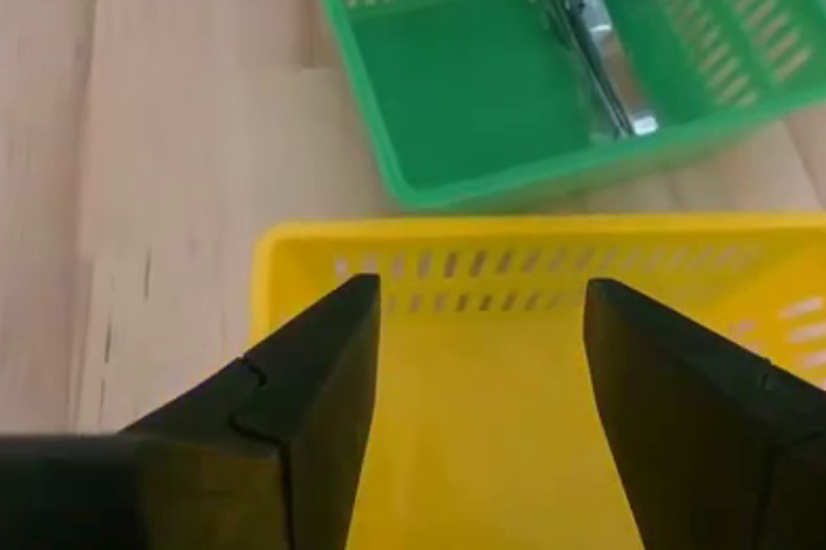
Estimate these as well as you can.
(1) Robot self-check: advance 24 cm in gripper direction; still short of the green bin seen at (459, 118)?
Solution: No.
